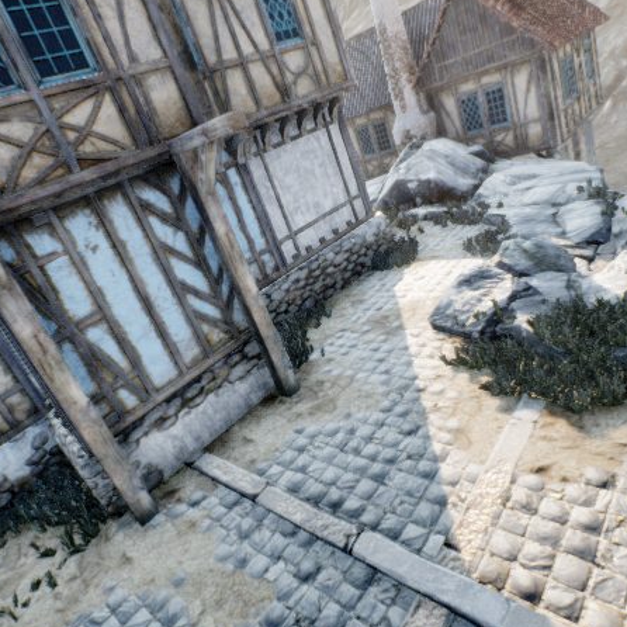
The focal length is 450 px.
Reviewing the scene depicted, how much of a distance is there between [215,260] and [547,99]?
1307 centimetres

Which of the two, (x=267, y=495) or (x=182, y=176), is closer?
(x=267, y=495)

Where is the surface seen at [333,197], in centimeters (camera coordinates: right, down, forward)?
(46, -270, 1019)

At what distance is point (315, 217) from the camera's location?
32.4ft

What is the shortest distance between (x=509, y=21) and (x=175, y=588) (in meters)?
16.1

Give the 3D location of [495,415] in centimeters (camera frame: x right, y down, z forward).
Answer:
(211, 116, 537)

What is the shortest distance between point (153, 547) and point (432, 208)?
10.6m

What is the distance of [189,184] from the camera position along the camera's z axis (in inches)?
230

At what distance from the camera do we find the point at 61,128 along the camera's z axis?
495cm

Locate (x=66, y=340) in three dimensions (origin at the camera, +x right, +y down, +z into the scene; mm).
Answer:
(-2997, 312, 5418)

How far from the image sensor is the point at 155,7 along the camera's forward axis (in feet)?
17.9

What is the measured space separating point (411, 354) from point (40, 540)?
5.79 meters

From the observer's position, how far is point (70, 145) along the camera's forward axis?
198 inches

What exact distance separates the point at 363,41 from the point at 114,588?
21.0 metres

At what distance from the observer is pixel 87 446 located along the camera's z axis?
567 cm

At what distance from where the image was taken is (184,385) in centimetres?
646

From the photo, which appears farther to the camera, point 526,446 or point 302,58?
point 302,58

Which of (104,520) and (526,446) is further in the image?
(104,520)

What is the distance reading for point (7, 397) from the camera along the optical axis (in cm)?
688

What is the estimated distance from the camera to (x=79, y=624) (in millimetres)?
4808

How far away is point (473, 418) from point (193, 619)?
359cm

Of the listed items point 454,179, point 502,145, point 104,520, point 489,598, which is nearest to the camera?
point 489,598

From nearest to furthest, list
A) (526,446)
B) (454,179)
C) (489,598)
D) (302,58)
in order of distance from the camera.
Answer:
(489,598)
(526,446)
(302,58)
(454,179)
